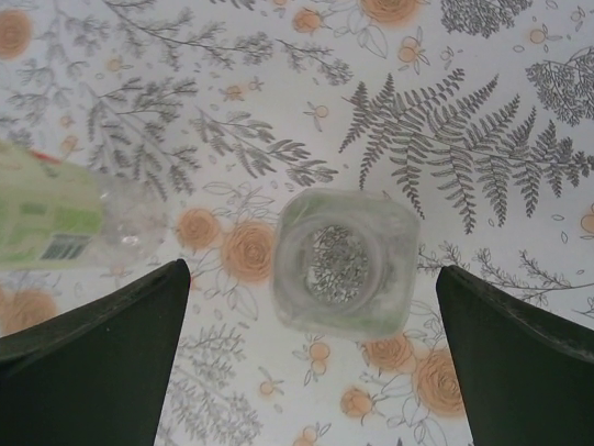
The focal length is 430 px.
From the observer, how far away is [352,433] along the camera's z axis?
0.875ft

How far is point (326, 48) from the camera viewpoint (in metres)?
0.291

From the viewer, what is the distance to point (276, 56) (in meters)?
0.297

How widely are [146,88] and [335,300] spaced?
0.663 ft

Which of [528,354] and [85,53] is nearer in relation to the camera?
[528,354]

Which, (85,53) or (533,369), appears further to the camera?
(85,53)

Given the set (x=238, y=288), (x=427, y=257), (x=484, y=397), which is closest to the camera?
(x=484, y=397)

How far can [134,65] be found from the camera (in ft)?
1.046

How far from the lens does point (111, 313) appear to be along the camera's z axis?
99mm

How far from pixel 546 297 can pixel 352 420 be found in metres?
0.139

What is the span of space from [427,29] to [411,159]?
88 millimetres

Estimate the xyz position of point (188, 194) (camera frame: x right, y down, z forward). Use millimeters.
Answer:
(-75, -19, 302)

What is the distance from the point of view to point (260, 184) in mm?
292

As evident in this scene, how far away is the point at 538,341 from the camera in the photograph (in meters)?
0.081

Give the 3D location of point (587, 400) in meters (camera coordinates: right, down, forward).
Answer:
(0.046, 0.028, 0.066)

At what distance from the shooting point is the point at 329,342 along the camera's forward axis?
0.274 meters

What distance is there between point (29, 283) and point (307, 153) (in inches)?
8.83
